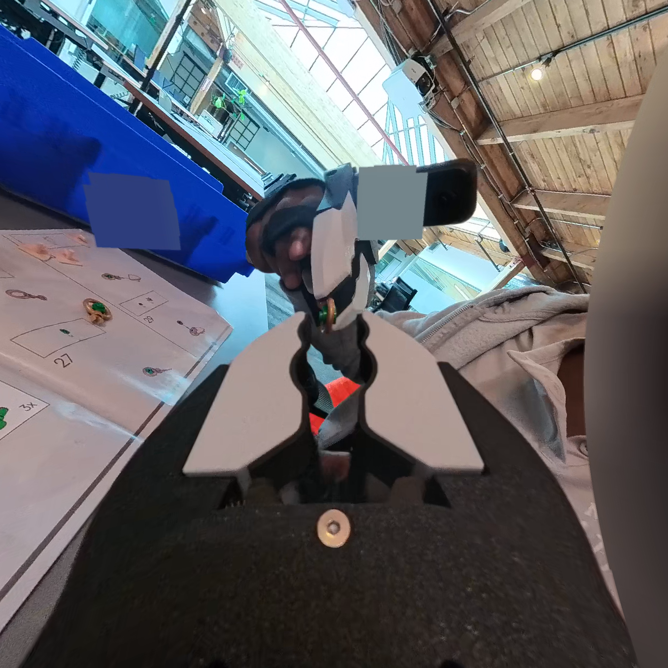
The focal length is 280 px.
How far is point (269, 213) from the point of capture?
0.22m

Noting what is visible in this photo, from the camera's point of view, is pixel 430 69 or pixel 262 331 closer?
pixel 262 331

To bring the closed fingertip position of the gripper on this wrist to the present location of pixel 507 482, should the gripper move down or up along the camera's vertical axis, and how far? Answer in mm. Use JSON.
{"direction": "down", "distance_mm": 40}

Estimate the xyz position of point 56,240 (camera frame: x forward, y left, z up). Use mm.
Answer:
(242, 240, 80)

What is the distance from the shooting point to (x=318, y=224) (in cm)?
15.1

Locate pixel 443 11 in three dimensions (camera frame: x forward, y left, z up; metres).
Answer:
(2.990, -1.171, 3.439)

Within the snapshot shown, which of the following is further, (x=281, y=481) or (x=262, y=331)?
(x=262, y=331)

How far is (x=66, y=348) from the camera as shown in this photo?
0.552 ft

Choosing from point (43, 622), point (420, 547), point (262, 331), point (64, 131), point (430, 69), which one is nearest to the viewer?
point (420, 547)

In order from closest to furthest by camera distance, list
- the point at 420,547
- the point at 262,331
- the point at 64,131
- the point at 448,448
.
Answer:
1. the point at 420,547
2. the point at 448,448
3. the point at 64,131
4. the point at 262,331

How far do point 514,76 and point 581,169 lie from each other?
4.308 ft

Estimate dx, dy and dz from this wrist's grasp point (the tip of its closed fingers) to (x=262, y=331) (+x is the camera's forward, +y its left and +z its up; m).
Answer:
(0.240, 0.099, -0.006)

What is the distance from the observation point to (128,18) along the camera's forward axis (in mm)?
4201

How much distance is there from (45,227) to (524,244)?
5776mm

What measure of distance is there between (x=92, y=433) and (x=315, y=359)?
2.14 metres

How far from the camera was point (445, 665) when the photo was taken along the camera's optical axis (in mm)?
37

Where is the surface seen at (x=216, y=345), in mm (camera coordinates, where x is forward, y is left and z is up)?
(285, 119, -12)

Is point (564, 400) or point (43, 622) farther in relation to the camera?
point (564, 400)

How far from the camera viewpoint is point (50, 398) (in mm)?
144

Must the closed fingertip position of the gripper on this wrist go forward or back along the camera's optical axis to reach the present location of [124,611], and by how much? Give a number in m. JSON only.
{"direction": "back", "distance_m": 0.103}

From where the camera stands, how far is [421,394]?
0.08m

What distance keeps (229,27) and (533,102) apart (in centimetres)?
502.2

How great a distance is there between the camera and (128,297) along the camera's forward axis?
250 mm

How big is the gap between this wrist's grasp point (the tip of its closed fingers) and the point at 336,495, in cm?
19.3

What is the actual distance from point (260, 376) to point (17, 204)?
1.049 feet

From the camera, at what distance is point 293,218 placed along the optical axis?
17.1cm
